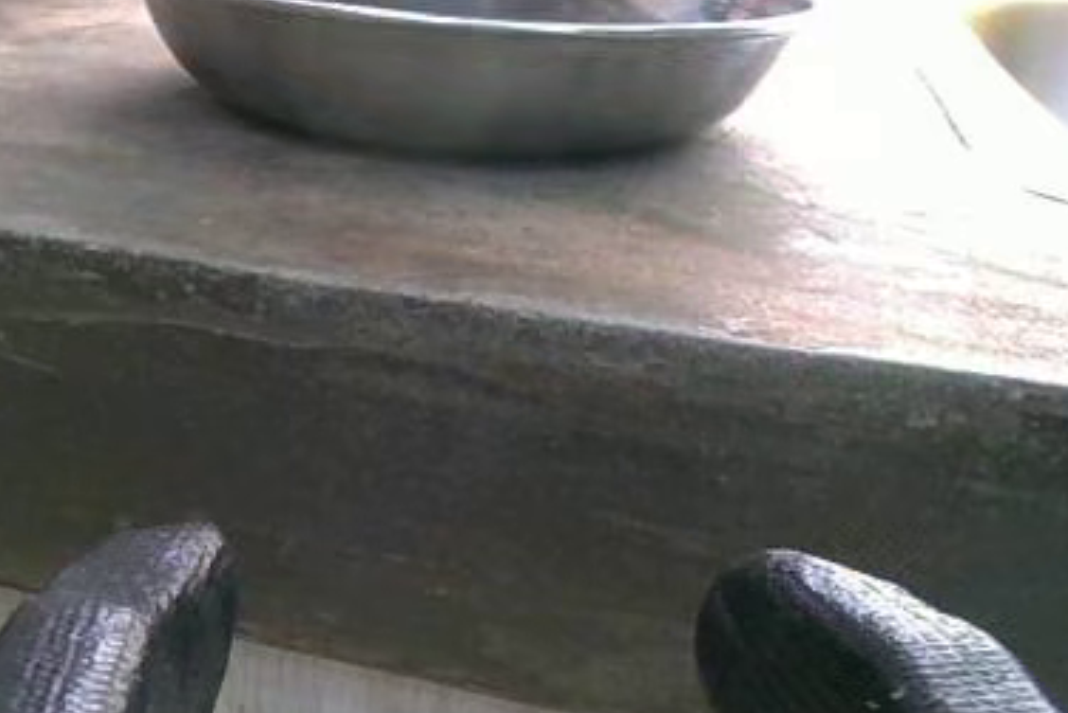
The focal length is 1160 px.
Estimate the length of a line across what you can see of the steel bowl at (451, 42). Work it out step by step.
Physical span: about 13.0 cm
Endpoints: (166, 42), (785, 42)
Span in pixels = 785 - 166 = 619 px
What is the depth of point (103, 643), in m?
0.07
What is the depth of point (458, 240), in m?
0.20
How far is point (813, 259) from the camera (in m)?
0.20
